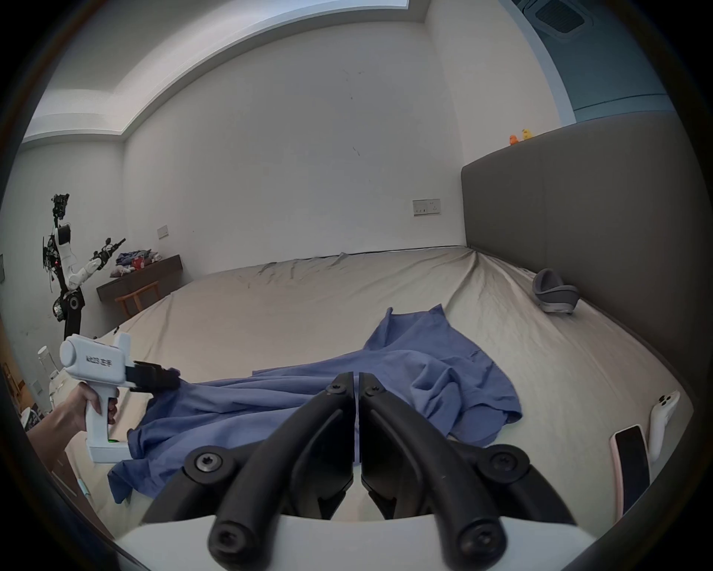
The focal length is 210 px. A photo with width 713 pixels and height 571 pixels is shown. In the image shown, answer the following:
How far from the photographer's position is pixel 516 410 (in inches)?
6.98

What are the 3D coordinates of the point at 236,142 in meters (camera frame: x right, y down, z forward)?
(-0.840, -1.006, 1.098)

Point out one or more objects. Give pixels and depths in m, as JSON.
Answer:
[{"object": "shirt", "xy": [312, 381], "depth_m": 0.278}]

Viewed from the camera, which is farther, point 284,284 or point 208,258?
point 208,258

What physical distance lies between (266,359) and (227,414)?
172 millimetres

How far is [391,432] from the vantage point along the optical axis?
0.205 feet

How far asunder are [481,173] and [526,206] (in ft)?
1.29

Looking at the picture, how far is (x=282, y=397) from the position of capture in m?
0.25

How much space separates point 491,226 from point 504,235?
12.1 centimetres

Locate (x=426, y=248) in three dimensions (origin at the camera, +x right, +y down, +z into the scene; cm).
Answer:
(45.5, -24.4, 130.1)

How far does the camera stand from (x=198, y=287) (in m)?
1.10

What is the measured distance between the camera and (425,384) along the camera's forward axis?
0.25 meters

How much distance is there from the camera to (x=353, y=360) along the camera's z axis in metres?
0.35

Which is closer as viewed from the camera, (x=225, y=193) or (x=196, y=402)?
(x=196, y=402)

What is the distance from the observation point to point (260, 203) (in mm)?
1251

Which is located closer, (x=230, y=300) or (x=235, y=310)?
(x=235, y=310)

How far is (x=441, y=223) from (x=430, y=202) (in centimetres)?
14.8

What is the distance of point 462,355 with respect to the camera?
1.023ft
